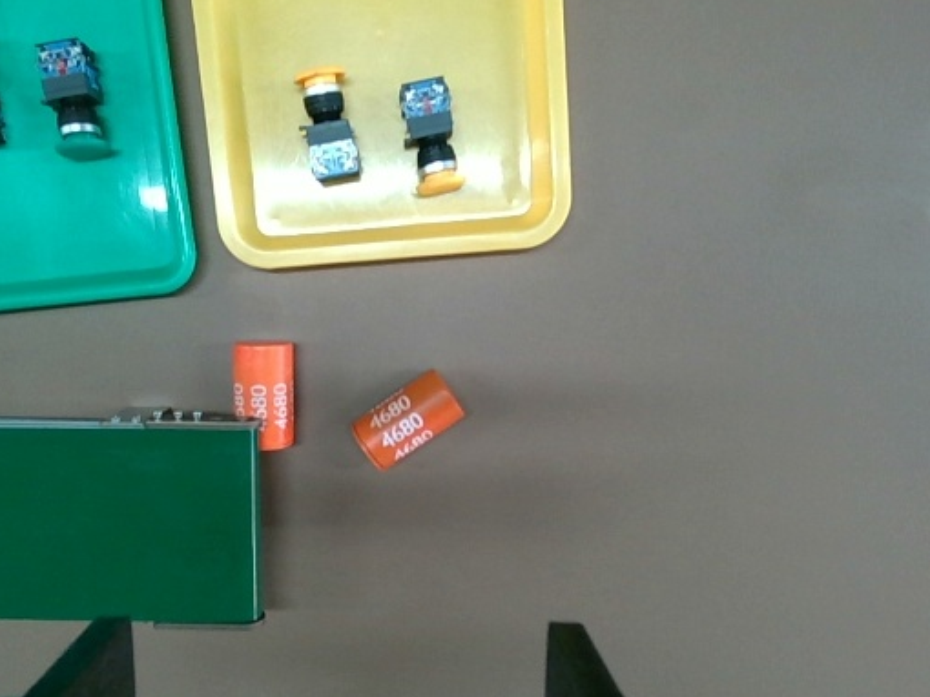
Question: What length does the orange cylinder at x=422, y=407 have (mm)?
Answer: 80 mm.

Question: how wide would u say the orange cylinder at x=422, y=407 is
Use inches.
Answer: 1.7 in.

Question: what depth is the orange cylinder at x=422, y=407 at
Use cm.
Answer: 54.4 cm.

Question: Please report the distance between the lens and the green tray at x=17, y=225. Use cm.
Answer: 55.4 cm.

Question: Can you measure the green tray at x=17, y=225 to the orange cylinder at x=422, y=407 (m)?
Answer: 0.350 m.

